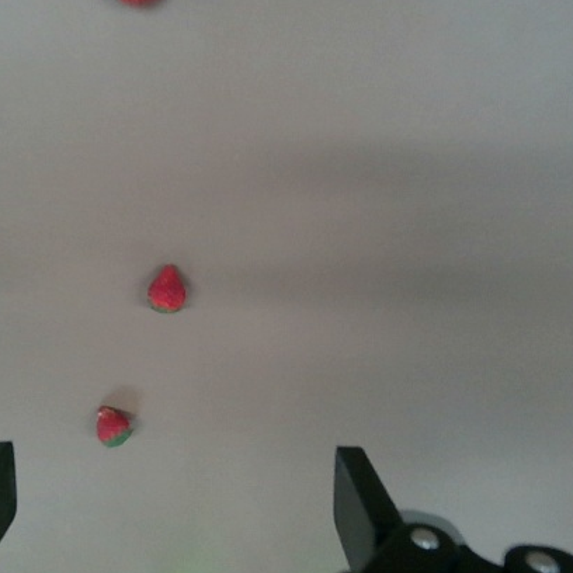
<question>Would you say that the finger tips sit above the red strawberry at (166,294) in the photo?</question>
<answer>no</answer>
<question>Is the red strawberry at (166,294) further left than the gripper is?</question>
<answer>yes</answer>
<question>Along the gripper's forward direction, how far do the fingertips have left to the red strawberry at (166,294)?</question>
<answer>11.2 inches</answer>
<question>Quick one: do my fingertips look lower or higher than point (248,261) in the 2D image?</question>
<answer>lower</answer>
